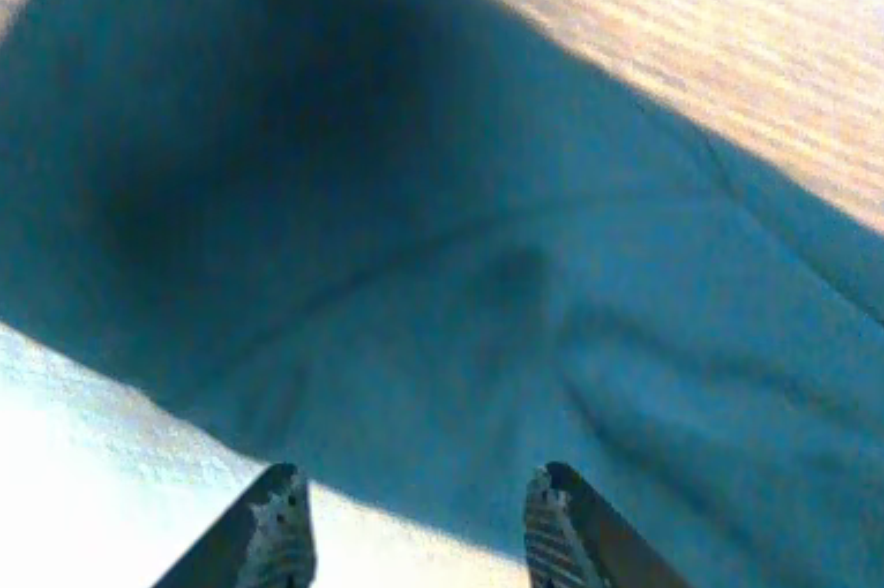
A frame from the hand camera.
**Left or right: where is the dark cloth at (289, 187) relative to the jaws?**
left

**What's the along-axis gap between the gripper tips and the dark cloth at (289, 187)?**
11.0 centimeters

